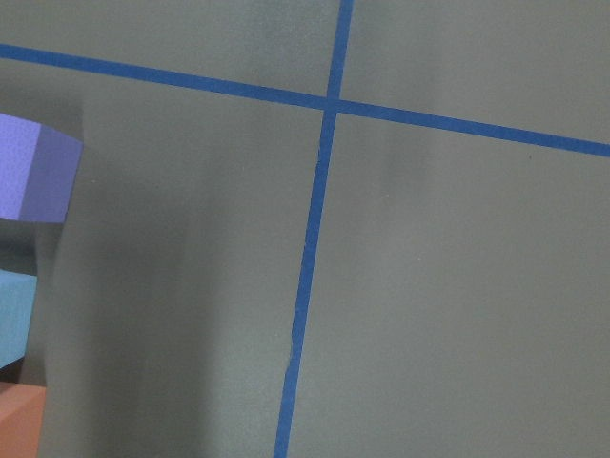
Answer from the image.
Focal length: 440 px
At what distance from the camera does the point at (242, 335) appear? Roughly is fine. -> 333 mm
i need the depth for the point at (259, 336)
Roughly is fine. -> 334 mm
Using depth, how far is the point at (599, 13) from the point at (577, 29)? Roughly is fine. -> 24 mm
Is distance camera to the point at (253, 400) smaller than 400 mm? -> yep
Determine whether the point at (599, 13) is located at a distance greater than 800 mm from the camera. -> nope
